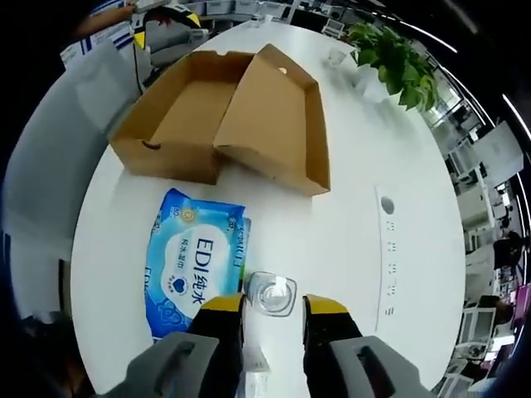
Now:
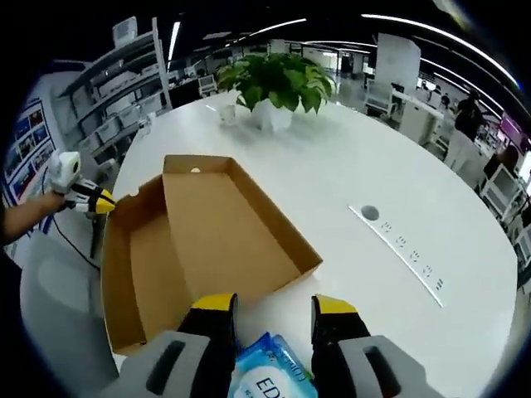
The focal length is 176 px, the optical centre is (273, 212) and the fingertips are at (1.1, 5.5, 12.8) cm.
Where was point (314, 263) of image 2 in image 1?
[322, 183]
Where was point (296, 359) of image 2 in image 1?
[245, 248]
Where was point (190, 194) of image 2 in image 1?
[267, 83]
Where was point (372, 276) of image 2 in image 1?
[352, 244]
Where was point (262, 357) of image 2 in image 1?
[223, 220]
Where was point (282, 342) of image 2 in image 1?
[247, 226]
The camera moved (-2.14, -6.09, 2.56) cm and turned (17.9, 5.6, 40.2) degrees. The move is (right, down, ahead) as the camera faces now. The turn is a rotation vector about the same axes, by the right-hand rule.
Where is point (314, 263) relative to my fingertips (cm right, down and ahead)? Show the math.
In image 1: (322, 183)
Lens distortion: too large to triangulate
Estimated depth ≈ 22.4 cm
Right of the camera ≈ 5.5 cm
Down from the camera ≈ 6.8 cm
From the fingertips = (right, down, depth) − fingertips = (5.5, 6.8, 22.4) − (1.1, 5.5, 12.8) = (4.4, 1.3, 9.6) cm
Between the fingers? no
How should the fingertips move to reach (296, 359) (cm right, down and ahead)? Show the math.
In image 1: (245, 248)
Lens distortion: too large to triangulate
Estimated depth ≈ 16.1 cm
Right of the camera ≈ 2.9 cm
Down from the camera ≈ 18.3 cm
From the fingertips = (right, down, depth) − fingertips = (2.9, 18.3, 16.1) − (1.1, 5.5, 12.8) = (1.8, 12.8, 3.3) cm
Between the fingers? no
